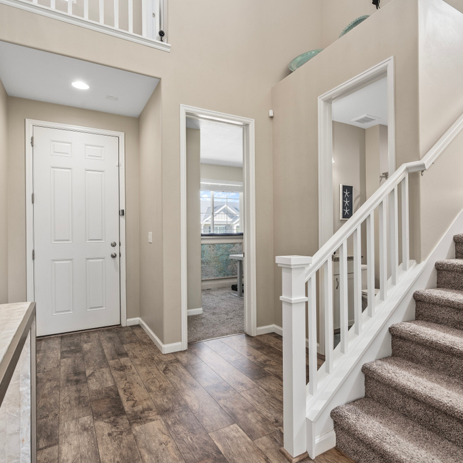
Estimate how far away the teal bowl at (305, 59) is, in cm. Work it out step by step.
Endpoints: (290, 71), (321, 49)
Real size ≈ 40.2 cm
Size in pixels = √((321 - 290)² + (71 - 49)²) = 38 px
Focal length ≈ 330 px
Depth = focal length · real size / size in pixels = 330 · 40.2 / 38 = 349.1 cm
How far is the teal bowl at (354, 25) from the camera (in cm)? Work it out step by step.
Endpoints: (338, 37), (368, 14)
Real size ≈ 32.2 cm
Size in pixels = √((368 - 338)² + (37 - 14)²) = 38 px
Depth = focal length · real size / size in pixels = 330 · 32.2 / 38 = 279.6 cm
